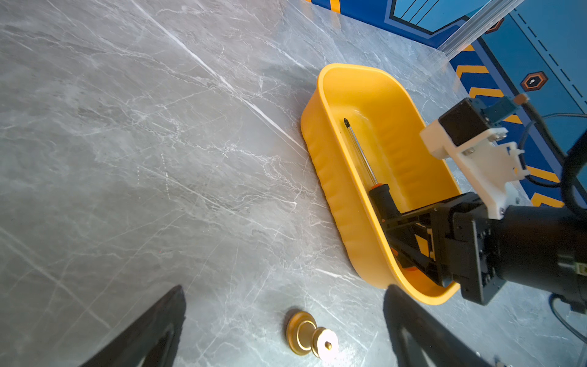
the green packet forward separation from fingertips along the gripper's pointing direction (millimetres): Not in this picture
bin pixel: (336, 190)
